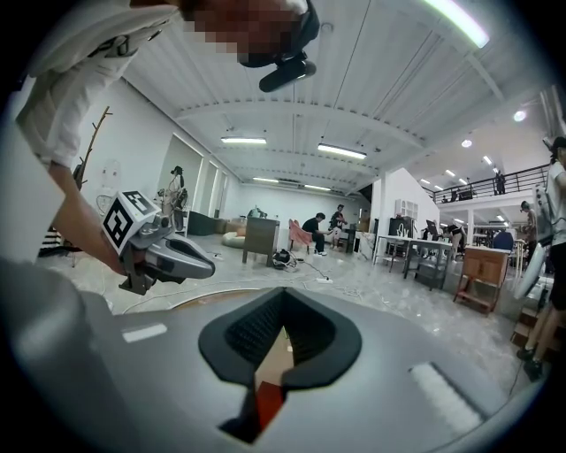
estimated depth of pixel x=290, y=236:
11.0 feet
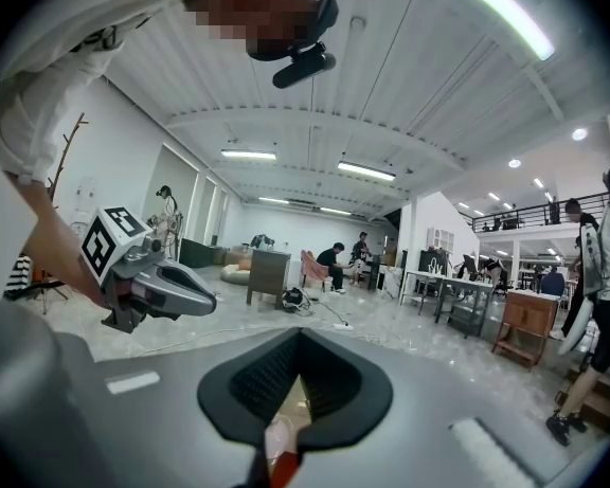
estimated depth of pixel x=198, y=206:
11.8 feet
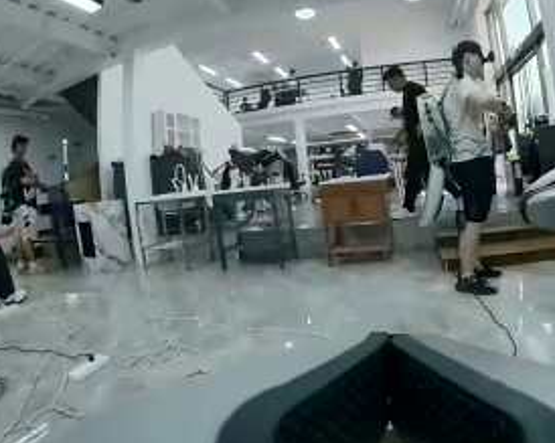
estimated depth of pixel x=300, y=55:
14.4 feet
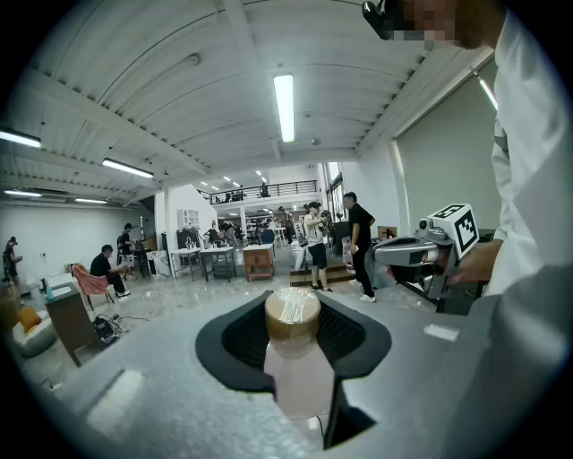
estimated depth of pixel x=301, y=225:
7.7 feet
